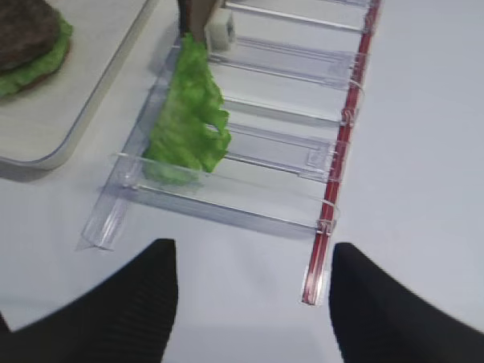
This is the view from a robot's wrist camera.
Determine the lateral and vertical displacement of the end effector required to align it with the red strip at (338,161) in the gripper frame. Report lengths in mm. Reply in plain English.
In the gripper's frame, pointing the fingers straight at the red strip at (338,161) calls for a shift of 70 mm to the right and 42 mm down.
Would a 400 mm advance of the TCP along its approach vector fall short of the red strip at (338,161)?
Nope
